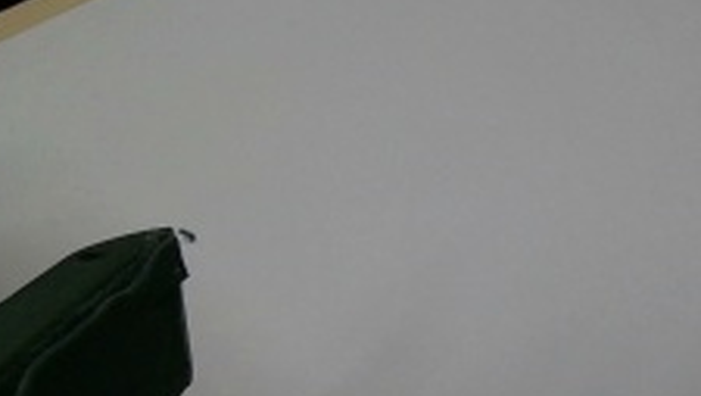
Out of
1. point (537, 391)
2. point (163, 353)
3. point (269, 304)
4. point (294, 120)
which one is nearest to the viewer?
point (163, 353)

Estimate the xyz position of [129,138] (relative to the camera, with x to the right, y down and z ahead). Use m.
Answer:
(-0.098, -0.026, 0.329)

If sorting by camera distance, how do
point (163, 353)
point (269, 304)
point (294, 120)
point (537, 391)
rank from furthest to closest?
point (294, 120), point (269, 304), point (537, 391), point (163, 353)

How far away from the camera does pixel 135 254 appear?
86 mm

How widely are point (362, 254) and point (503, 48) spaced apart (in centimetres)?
14.4

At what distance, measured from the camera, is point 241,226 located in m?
0.267

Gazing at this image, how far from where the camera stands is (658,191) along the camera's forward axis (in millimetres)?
233

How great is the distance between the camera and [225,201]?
280mm

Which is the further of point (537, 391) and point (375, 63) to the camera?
point (375, 63)

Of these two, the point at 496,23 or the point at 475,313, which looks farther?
the point at 496,23

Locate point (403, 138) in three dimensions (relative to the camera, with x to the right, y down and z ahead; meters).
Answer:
(0.023, -0.025, 0.287)

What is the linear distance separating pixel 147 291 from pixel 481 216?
0.175 m

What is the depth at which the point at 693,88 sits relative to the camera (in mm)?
274

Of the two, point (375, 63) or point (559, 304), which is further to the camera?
point (375, 63)

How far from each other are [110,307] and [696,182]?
219 mm

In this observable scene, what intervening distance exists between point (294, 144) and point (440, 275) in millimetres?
103

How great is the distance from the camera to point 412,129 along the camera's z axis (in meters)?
0.290

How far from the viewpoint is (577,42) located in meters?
0.317

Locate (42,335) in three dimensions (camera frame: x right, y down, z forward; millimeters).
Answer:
(-29, 13, 70)

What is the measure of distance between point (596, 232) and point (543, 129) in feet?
0.206

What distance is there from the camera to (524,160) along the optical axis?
0.856 feet

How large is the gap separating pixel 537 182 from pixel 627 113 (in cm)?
5.7

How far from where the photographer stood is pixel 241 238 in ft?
0.858
